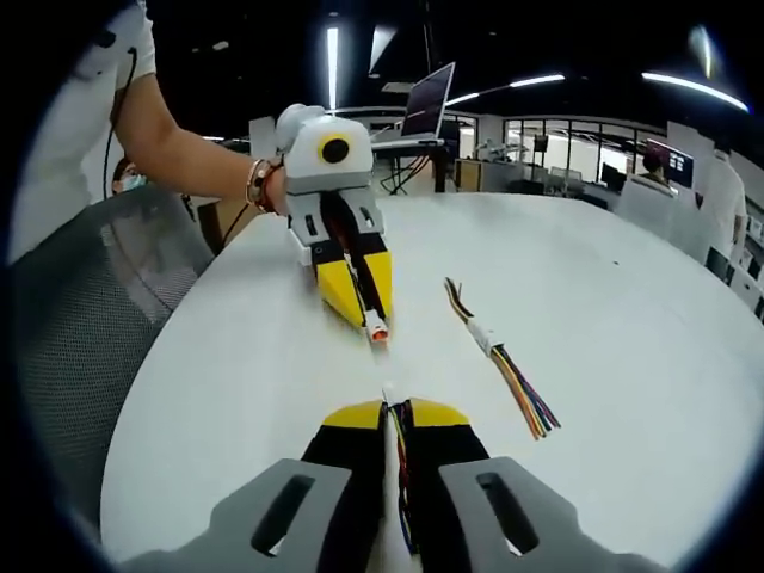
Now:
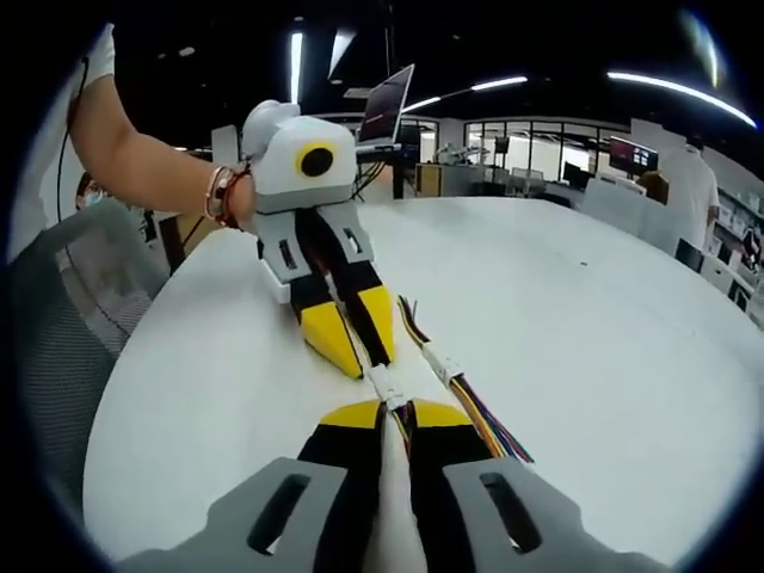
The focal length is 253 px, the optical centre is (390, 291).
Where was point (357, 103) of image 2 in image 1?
[397, 97]
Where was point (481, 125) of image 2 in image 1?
[520, 123]
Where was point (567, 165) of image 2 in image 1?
[605, 166]
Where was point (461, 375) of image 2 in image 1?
[501, 345]
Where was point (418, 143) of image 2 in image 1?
[457, 139]
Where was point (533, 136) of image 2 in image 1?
[571, 135]
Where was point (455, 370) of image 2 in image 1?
[496, 341]
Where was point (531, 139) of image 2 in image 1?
[570, 138]
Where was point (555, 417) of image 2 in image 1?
[581, 390]
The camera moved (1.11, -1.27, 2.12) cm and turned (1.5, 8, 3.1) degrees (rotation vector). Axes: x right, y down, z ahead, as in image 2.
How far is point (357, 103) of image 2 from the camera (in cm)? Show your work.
Same point in image 1: (397, 97)
Lens distortion: too large to triangulate
Depth by eye ≈ 471.5 cm
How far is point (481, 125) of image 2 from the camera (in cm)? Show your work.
Same point in image 1: (520, 123)
Lens distortion: too large to triangulate
Depth by eye ≈ 550.2 cm
